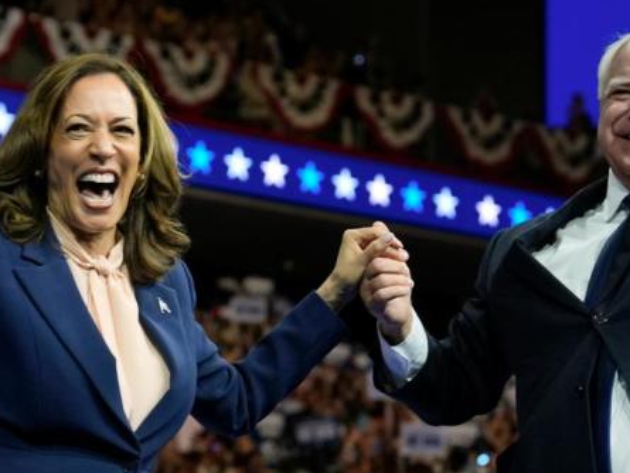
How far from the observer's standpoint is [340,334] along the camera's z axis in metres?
3.09

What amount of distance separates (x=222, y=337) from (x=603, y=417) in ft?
33.4

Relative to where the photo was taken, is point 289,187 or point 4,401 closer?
point 4,401

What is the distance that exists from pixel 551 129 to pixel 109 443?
15234mm

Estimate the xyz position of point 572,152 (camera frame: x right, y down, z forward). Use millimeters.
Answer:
(2157, -706, 17703)

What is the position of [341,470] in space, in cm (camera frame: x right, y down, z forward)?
(15, 128, 1147)

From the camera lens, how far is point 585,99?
61.2 feet

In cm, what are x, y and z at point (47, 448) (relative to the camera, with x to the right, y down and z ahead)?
(-33, 26, 260)

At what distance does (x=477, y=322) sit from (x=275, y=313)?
11906 mm

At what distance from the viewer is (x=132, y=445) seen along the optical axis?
2625mm

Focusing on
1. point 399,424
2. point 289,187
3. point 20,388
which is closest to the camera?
point 20,388

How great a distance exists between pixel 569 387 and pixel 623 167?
0.34m

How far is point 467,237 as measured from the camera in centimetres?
1701

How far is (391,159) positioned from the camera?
54.0 feet

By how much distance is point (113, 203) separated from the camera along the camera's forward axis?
2742 millimetres

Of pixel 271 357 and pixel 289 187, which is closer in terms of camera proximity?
pixel 271 357

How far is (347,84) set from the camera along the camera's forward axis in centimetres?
1639

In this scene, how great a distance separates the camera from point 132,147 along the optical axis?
2.73 m

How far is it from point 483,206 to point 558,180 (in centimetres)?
91

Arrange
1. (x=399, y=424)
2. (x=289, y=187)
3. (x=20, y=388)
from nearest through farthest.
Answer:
(x=20, y=388) → (x=399, y=424) → (x=289, y=187)

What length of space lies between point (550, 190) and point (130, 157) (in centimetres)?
1486

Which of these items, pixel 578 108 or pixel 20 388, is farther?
pixel 578 108

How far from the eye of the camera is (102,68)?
2.77 m
